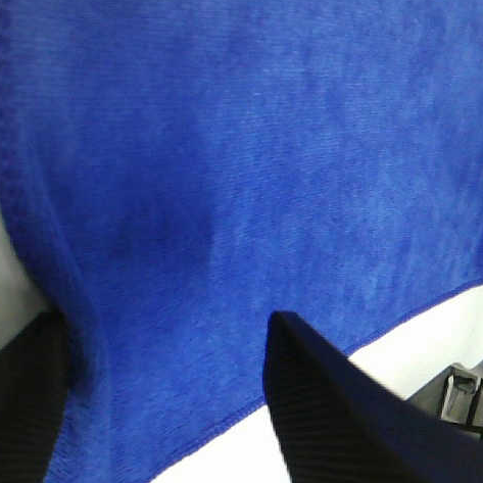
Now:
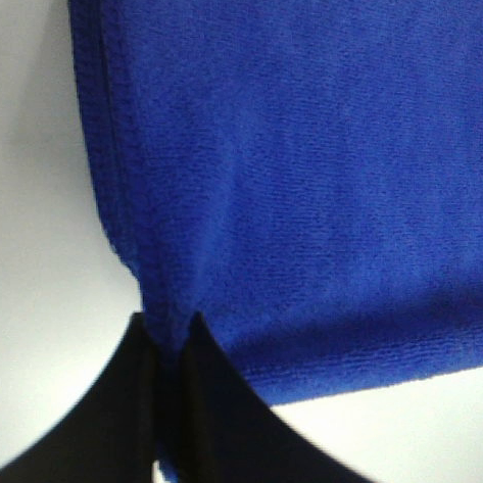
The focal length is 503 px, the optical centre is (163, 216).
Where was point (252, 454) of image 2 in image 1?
on the gripper
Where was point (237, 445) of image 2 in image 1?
on the gripper
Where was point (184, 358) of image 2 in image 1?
on the gripper
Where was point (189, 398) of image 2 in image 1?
on the gripper
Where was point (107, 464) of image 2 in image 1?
on the gripper
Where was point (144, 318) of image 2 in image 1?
on the gripper
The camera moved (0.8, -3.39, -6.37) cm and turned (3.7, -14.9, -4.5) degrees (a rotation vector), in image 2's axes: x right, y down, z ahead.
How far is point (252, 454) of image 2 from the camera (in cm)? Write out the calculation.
Match in image 1: it moves with the camera, so can't triangulate
Estimated depth ≈ 6.5 cm
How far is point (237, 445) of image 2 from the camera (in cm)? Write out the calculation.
Match in image 1: it moves with the camera, so can't triangulate
Estimated depth ≈ 6.7 cm
